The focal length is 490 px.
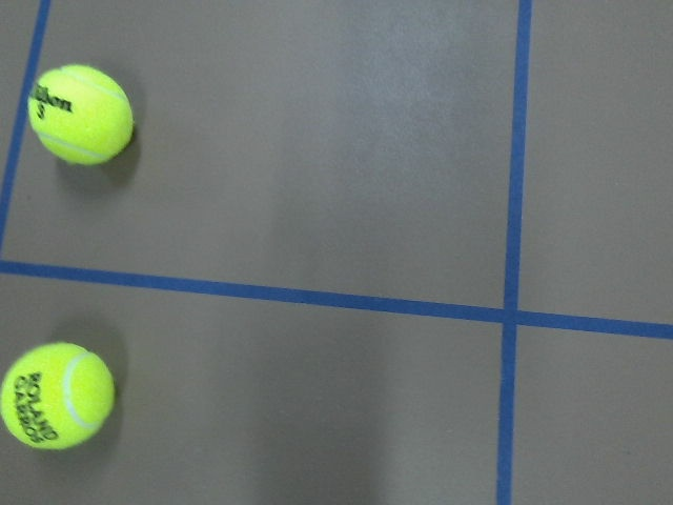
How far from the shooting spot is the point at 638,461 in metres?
0.328

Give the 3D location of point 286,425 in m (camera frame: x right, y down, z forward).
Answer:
(-0.036, 0.127, 0.351)

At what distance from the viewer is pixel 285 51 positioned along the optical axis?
0.393 meters

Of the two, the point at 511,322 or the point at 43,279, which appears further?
the point at 43,279

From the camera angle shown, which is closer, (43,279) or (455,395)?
(455,395)

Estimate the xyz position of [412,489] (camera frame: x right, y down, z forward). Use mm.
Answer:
(53, 167, 338)

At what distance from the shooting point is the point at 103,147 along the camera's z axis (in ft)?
1.153

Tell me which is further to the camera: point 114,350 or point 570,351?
point 114,350

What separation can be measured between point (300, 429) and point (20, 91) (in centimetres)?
36.2

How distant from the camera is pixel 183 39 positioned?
402 millimetres

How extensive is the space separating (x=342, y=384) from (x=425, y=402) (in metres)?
0.060

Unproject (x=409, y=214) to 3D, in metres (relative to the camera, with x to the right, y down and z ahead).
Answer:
(0.055, -0.028, 0.366)

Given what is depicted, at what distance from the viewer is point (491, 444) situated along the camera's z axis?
338mm

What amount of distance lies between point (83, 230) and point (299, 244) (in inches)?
6.84

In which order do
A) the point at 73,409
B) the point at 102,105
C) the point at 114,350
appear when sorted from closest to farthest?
the point at 73,409
the point at 102,105
the point at 114,350

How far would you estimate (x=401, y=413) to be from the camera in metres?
0.346

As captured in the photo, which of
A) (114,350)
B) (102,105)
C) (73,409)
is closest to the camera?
(73,409)

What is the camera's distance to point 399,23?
0.388m

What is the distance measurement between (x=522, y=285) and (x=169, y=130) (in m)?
0.298

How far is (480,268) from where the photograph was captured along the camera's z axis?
0.356 m

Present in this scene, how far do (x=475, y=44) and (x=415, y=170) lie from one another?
0.112 metres

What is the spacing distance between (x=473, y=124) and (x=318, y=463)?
0.276 meters

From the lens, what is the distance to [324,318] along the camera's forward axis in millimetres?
360
